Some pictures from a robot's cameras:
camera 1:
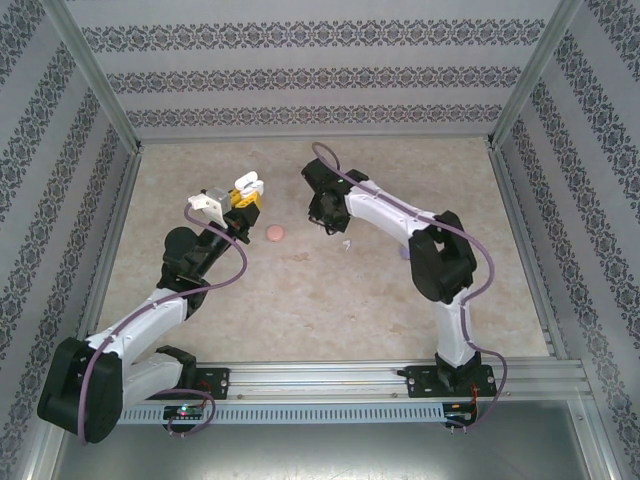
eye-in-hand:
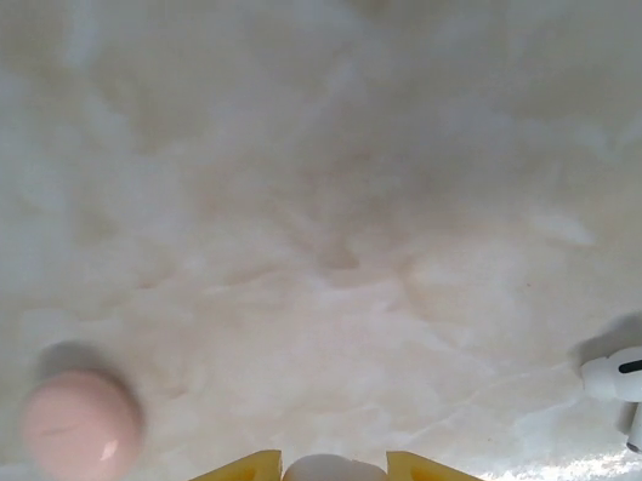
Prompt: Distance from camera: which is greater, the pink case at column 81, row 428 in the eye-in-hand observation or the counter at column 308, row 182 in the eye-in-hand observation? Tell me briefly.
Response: It's the pink case.

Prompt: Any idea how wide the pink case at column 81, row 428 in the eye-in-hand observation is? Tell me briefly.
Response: Just about 4.7 centimeters.

